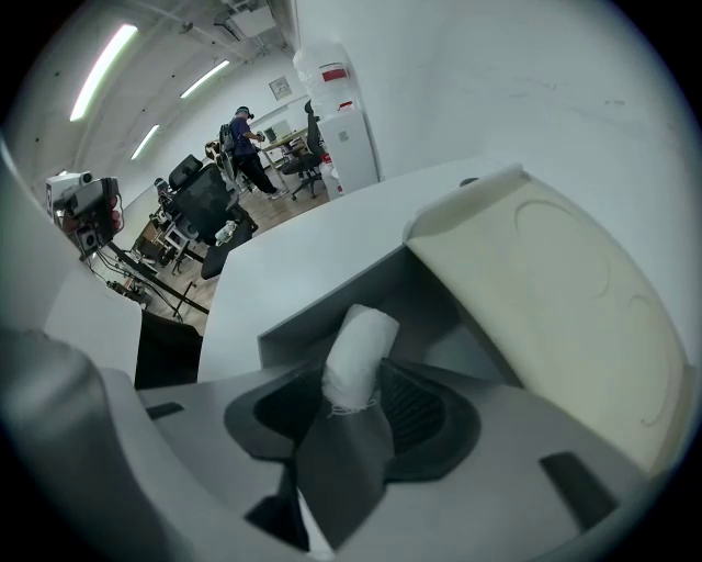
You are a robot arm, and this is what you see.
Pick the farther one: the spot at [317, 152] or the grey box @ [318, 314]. It's the spot at [317, 152].
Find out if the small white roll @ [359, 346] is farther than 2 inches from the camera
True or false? true
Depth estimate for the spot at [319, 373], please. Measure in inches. Approximately 3.6 inches.
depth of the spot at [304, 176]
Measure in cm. I'd say 189.8 centimeters.
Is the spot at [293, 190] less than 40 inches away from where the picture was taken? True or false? false
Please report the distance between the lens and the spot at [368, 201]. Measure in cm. Roughly 23.5 centimeters from the viewpoint.
